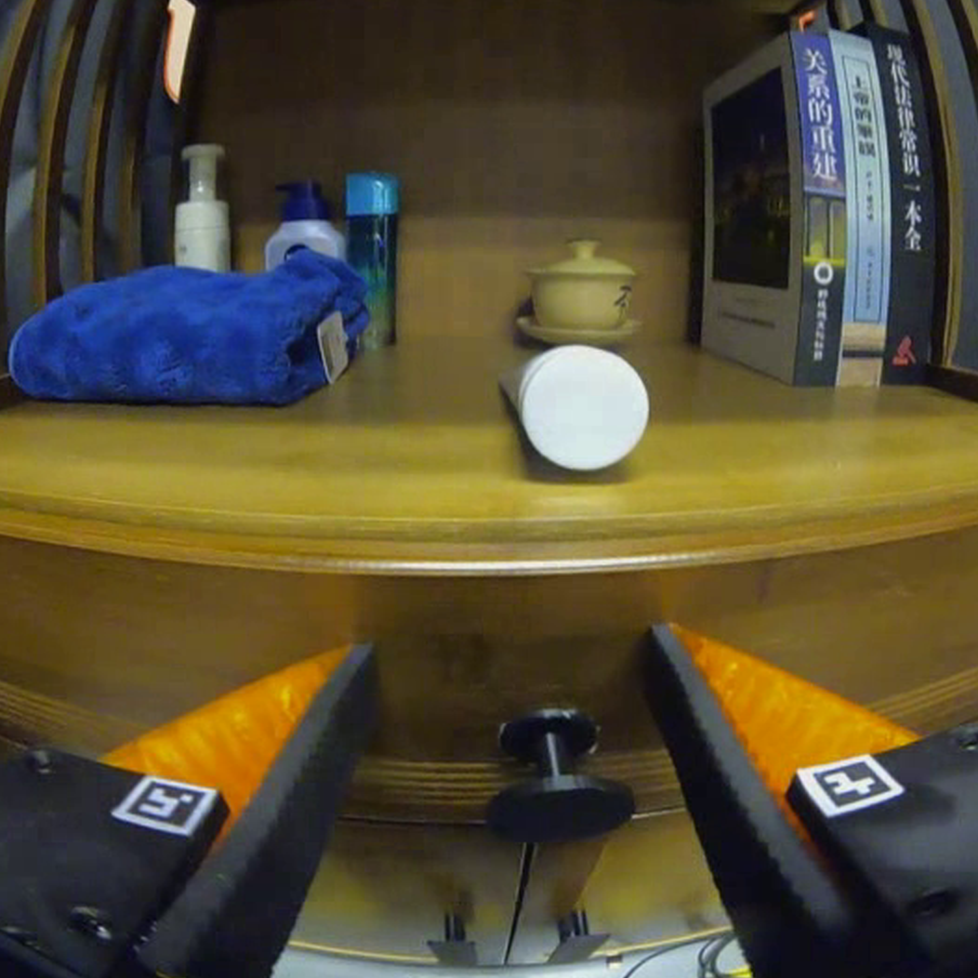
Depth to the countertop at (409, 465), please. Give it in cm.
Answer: 20.0 cm, roughly.
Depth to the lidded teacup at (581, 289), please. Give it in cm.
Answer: 43.3 cm, roughly.
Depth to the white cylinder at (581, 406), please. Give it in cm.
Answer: 18.2 cm, roughly.
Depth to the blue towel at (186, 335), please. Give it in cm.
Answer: 27.3 cm, roughly.
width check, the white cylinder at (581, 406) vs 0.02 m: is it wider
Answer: Yes
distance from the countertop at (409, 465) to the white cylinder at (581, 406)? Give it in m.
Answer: About 0.062 m apart.
